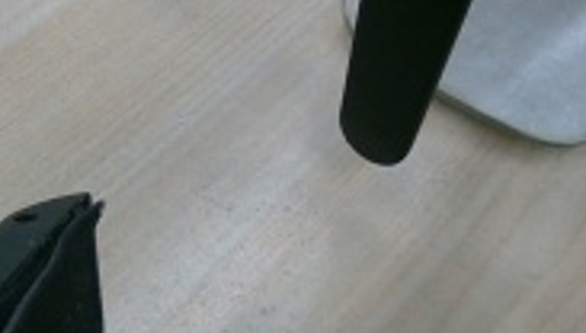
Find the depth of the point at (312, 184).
About 6.1 inches
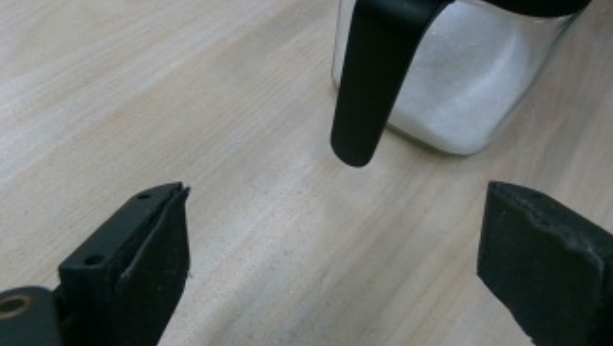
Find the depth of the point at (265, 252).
About 5.5 inches
